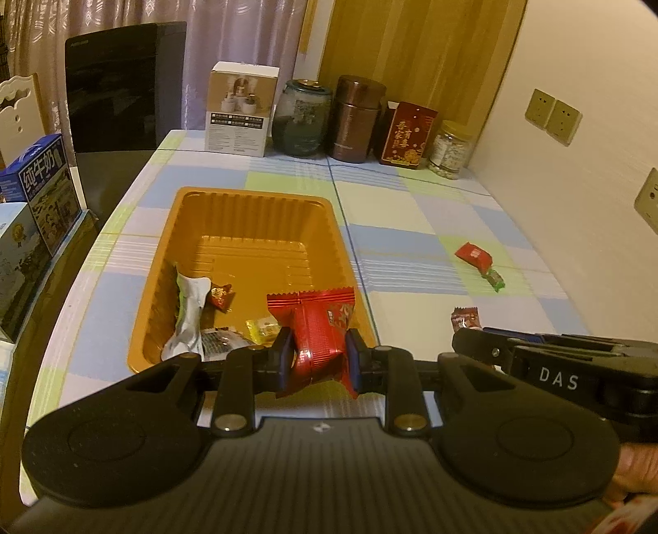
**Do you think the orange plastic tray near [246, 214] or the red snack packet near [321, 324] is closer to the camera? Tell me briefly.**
Pretty sure it's the red snack packet.

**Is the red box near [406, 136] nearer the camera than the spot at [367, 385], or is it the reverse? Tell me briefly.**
The spot at [367, 385] is nearer.

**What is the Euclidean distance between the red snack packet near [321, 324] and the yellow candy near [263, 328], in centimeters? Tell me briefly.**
Best guess: 18.8 cm.

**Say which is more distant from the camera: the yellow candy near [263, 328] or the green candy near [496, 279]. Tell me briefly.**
The green candy is the farther one.

